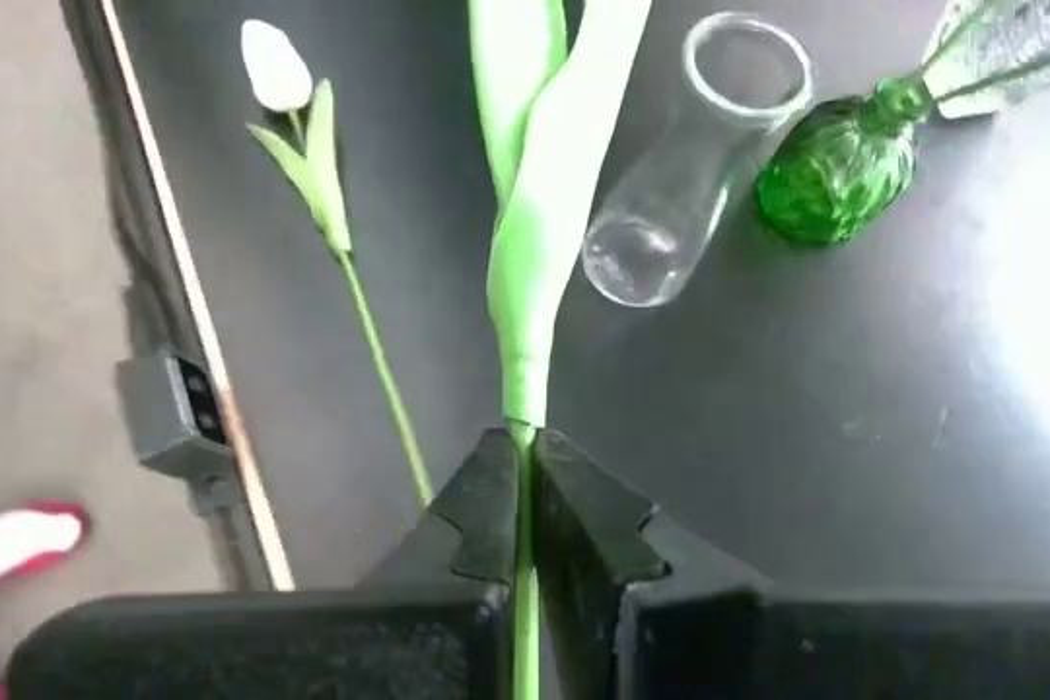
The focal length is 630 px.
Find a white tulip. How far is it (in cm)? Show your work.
Pixel: (279, 74)
Endpoints: (247, 73), (299, 56)
Apparent size = √((299 − 247)² + (73 − 56)²) = 55 px
Actual size ≈ 3.1 cm
Distance = focal length × actual size ÷ apparent size = 630 × 3.1 ÷ 55 = 35.5 cm
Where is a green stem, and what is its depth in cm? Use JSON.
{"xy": [343, 259], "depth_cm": 34.0}
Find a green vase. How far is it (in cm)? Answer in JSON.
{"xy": [840, 168], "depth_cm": 30.5}
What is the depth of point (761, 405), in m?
0.318
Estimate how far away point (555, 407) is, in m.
0.316
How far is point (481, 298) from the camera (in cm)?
33.6
